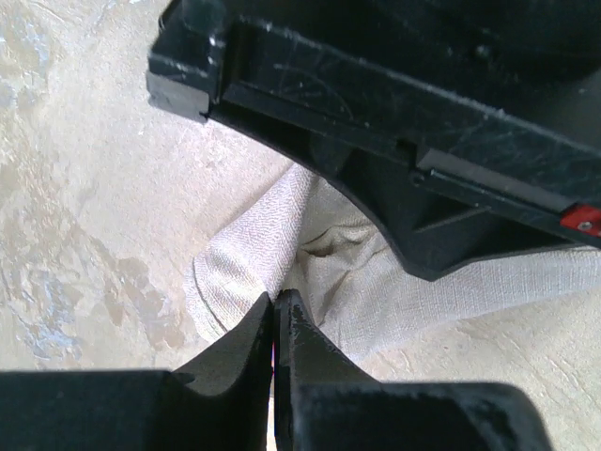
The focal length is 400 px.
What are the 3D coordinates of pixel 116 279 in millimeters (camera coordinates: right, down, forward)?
(-99, 29, 218)

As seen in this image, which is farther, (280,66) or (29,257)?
(29,257)

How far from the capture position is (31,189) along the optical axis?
0.211 m

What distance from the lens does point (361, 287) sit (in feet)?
0.565

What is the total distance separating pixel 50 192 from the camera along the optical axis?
208mm

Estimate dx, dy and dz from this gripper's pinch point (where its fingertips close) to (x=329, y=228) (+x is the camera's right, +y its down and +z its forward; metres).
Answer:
(0.019, -0.025, 0.018)

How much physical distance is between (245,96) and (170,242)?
148mm

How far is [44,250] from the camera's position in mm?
223

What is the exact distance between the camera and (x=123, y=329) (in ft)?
0.753

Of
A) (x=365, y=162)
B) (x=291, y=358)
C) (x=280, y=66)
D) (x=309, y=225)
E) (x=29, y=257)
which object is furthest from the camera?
(x=29, y=257)

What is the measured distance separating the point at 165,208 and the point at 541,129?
170 mm

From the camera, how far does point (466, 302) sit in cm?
16.7

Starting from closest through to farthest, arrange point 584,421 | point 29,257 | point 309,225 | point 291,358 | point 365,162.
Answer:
point 291,358 → point 365,162 → point 309,225 → point 584,421 → point 29,257

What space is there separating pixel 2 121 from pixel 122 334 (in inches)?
5.00

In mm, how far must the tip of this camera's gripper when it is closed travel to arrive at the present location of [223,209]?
59

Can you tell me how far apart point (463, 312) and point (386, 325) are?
0.109 ft

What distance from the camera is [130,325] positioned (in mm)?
227

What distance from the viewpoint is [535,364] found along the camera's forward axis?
0.578 ft

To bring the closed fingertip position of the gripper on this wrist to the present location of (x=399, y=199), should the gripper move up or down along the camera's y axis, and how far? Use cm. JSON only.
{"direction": "up", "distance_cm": 3.4}

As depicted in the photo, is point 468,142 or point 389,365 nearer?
point 468,142

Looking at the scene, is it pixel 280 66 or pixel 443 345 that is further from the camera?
pixel 443 345

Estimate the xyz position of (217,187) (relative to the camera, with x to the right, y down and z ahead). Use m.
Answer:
(-0.038, -0.017, 0.184)

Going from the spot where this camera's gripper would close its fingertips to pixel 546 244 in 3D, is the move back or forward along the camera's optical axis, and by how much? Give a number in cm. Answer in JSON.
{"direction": "back", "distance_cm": 4.6}

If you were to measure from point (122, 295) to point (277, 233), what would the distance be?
128mm

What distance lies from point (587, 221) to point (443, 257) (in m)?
0.070

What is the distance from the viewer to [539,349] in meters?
0.173

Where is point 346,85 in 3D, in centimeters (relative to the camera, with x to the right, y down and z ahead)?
(0.7, -2.0, 5.7)
